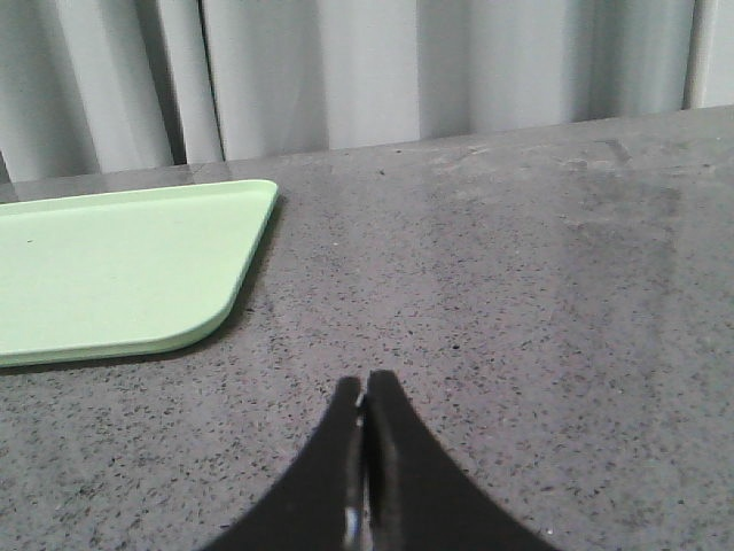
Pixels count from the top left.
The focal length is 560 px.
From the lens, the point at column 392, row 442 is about 0.085 m away.
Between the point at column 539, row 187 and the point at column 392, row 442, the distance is 0.414 m.
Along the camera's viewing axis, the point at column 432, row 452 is 0.082 m out.
